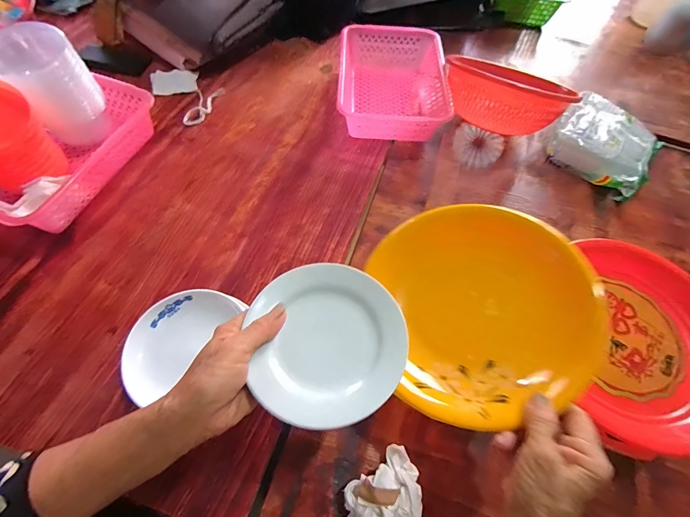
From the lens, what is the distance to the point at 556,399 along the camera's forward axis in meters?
0.302

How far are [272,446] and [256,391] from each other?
7.37 inches

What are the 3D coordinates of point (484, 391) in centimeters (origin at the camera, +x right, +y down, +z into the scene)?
(14.4, 13.8, 33.6)

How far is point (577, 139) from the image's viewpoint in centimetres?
63.6

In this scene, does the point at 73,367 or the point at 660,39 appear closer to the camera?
the point at 73,367

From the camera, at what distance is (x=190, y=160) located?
0.608 metres

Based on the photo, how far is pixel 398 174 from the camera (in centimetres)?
62.5

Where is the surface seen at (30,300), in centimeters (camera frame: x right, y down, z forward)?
(-45.5, 6.1, 46.9)

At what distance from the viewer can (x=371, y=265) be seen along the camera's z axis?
0.406 m

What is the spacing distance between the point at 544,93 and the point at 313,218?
50.4 centimetres

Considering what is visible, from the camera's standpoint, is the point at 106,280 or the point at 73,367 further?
the point at 106,280

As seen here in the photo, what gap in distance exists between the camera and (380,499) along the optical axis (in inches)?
13.47

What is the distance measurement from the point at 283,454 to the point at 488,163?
0.671 m

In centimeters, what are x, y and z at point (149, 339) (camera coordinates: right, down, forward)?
(-23.9, 10.0, 39.8)

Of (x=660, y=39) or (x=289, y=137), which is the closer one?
(x=289, y=137)

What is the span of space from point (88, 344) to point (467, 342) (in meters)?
0.499

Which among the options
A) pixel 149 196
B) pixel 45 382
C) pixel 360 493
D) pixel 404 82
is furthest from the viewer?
pixel 404 82

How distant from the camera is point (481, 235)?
390 millimetres

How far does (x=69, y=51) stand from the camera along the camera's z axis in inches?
19.37

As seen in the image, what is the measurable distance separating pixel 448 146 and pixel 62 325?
74.1 centimetres

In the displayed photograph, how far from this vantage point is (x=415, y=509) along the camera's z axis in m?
0.345

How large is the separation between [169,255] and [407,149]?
481 millimetres

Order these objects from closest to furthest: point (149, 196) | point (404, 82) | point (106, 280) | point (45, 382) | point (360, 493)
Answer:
point (360, 493), point (45, 382), point (106, 280), point (149, 196), point (404, 82)
